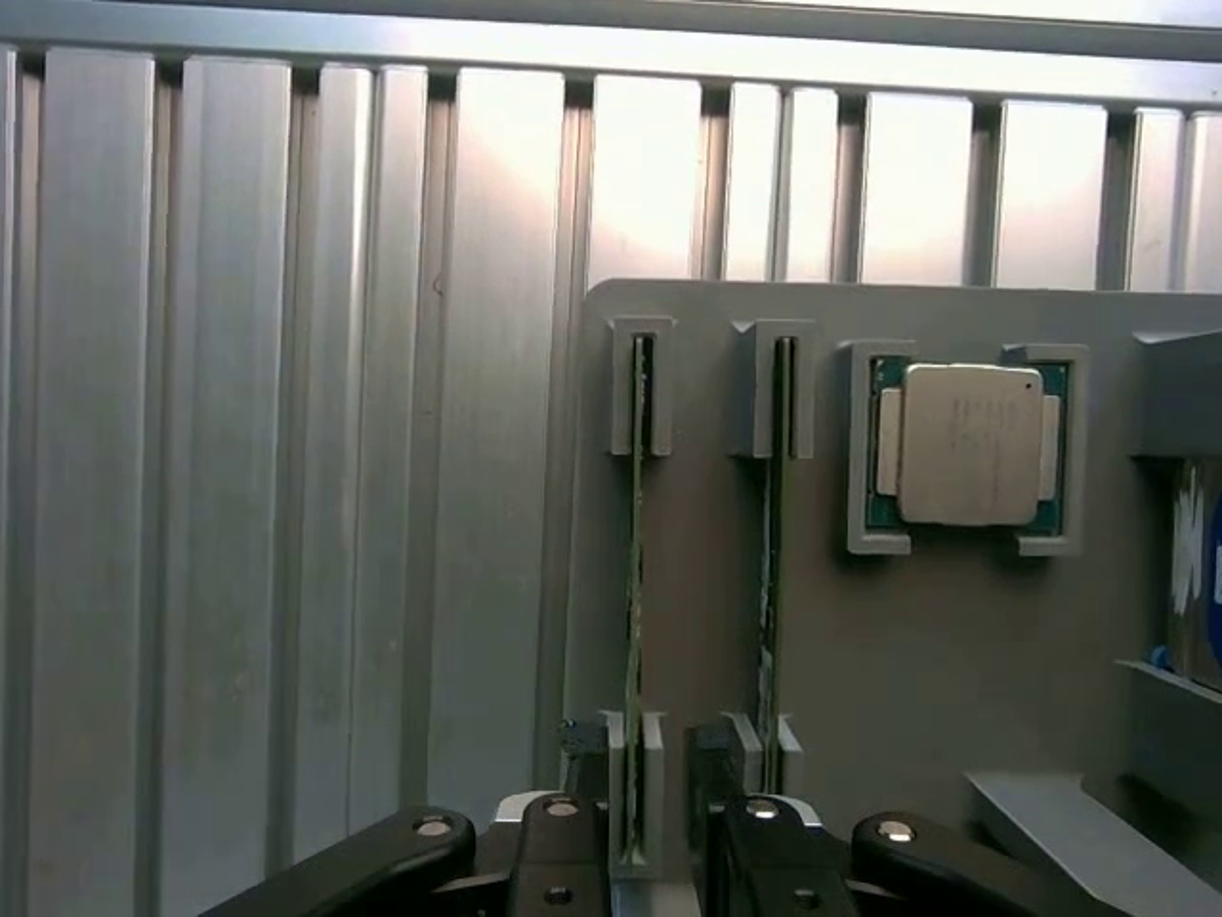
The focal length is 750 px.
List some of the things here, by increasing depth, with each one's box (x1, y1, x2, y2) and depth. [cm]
- green RAM stick: [756, 338, 794, 793], 19.0 cm
- silver and blue part: [1167, 458, 1222, 690], 20.1 cm

